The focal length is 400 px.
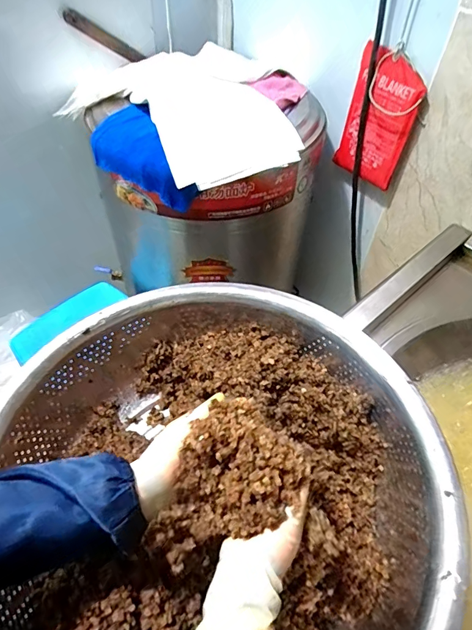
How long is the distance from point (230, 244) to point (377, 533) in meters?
0.739

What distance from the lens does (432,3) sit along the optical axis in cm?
83.9

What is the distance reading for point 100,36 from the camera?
950 millimetres

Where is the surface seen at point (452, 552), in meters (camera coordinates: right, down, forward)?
(0.222, 0.243, 0.409)

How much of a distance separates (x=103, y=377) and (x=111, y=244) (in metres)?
0.816

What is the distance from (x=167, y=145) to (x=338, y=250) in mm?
722

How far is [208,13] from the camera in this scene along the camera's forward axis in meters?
1.140

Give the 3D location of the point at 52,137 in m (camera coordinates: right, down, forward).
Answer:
(-0.479, -0.461, 1.038)

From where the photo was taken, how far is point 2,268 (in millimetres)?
1302

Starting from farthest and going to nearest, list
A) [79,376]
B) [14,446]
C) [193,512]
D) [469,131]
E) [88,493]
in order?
[469,131], [79,376], [14,446], [193,512], [88,493]

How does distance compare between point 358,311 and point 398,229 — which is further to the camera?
point 398,229

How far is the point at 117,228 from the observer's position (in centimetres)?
130.0

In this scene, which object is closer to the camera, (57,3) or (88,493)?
(88,493)

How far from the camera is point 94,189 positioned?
3.881 feet

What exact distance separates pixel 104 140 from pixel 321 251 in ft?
2.563

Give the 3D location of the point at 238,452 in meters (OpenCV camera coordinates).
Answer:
(0.003, 0.135, 0.392)

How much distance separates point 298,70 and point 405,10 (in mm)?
542

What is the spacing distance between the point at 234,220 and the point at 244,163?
169 mm

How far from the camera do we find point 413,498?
53.7cm

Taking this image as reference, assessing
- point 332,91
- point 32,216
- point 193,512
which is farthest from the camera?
point 332,91

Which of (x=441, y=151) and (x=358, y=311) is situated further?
(x=441, y=151)

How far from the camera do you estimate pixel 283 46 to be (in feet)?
4.249

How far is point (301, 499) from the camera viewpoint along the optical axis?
0.390m
